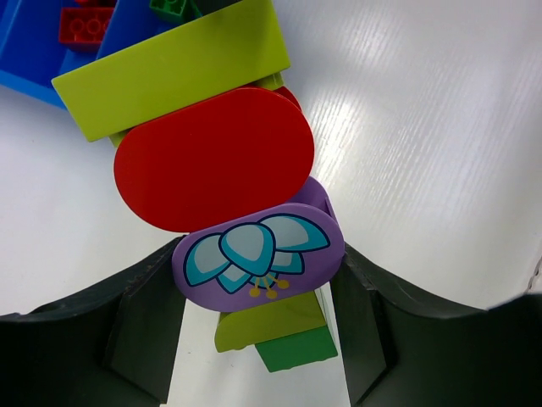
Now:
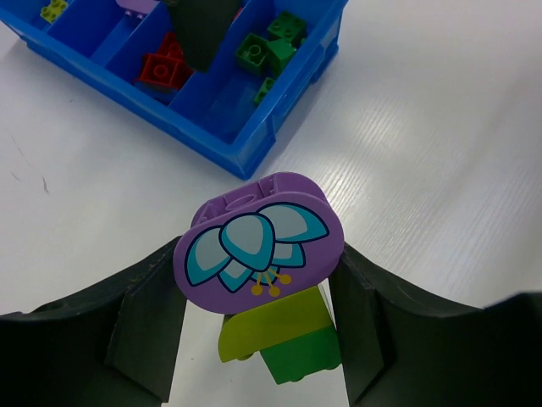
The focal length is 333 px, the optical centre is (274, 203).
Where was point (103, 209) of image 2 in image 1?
[59, 220]
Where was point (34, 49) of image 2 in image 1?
out of view
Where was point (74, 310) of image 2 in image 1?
on the gripper
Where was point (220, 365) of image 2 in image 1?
[218, 354]
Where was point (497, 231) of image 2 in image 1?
[492, 153]
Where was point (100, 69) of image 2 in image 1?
out of view
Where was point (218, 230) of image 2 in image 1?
moved
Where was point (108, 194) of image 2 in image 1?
[60, 203]
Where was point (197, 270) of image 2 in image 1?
moved
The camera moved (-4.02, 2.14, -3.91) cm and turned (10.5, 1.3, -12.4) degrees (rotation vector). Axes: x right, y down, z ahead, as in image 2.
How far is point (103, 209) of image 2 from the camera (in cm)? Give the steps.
Same point in image 1: (59, 220)
Lens distortion: small
With the camera's turn undone = (59, 220) rotated by (-10.5, -1.3, 12.4) degrees = (40, 233)
Shift in x = 40 - 103 = -63 px
Pixels from centre = 40 - 274 = -234 px
Depth = (focal length × move right - pixels from centre × move ahead) / shift = (333 × (-4.02) - (-234) × (-3.91)) / (-63) = (-1338.66 - 914.94) / (-63) = -2253.6 / (-63) = 35.8 cm
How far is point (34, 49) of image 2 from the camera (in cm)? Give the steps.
Same point in image 1: out of view, so can't triangulate
Depth by eye ≈ 39.4 cm
